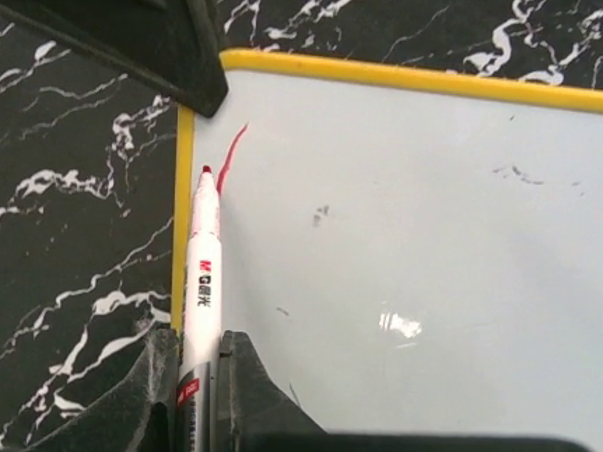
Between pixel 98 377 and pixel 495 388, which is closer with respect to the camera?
pixel 495 388

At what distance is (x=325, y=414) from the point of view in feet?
0.820

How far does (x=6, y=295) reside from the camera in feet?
1.156

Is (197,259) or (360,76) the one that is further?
(360,76)

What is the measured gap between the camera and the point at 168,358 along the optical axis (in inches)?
4.58

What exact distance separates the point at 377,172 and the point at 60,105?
12.06 inches

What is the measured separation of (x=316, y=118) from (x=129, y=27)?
0.065m

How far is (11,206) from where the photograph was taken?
0.385 meters

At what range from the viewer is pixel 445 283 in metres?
0.220

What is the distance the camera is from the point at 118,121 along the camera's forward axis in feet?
1.394

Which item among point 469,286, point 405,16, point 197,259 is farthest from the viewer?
point 405,16

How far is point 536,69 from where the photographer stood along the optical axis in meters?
0.468

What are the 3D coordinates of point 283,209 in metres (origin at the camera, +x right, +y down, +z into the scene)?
(-0.007, -0.006, 0.213)

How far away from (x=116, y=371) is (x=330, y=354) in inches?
6.09

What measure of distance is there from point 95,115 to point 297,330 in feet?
0.883

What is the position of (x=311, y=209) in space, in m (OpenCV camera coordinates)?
(0.003, -0.005, 0.213)

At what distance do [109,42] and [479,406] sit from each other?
0.188m

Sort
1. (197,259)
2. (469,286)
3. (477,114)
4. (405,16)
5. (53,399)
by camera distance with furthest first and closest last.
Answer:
1. (405,16)
2. (53,399)
3. (469,286)
4. (477,114)
5. (197,259)

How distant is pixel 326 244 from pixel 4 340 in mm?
228

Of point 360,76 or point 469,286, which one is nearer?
point 360,76

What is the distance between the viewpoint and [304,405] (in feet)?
0.813

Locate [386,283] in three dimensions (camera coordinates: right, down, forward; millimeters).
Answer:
(30, 21, 222)

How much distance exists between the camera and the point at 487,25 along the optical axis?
488mm
